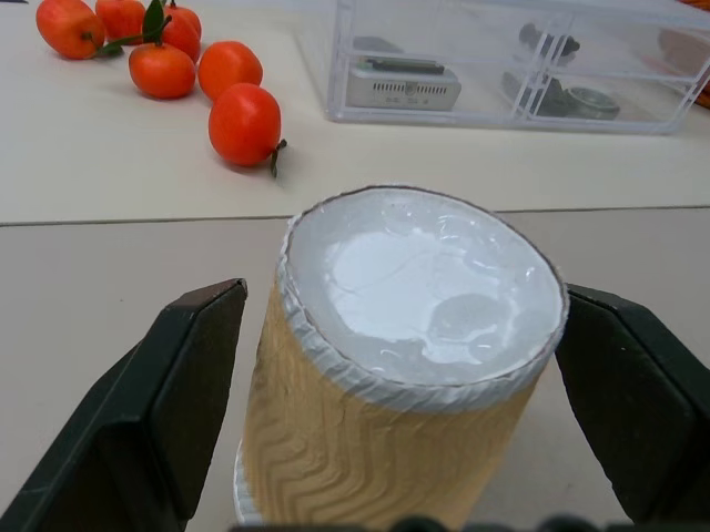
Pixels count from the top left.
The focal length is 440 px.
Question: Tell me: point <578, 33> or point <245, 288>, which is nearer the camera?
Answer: point <245, 288>

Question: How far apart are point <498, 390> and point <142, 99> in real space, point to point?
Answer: around 0.321 metres

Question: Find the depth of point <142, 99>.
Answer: around 0.303 metres

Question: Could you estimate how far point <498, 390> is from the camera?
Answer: around 0.067 metres

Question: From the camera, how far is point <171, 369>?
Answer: around 0.063 metres

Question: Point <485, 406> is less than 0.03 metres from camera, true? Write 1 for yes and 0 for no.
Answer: 0

